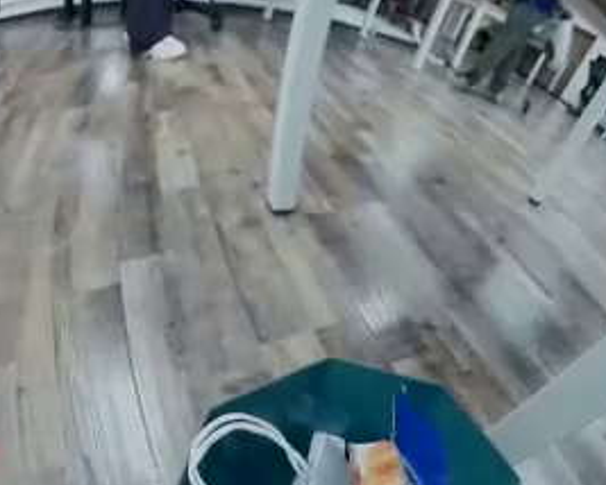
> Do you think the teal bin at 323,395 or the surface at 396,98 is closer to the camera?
The teal bin at 323,395.
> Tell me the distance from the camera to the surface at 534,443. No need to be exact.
26 cm.
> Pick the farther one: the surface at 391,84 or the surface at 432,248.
The surface at 391,84.
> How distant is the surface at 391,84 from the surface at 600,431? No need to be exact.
220 cm.
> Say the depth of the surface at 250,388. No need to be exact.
53 cm.
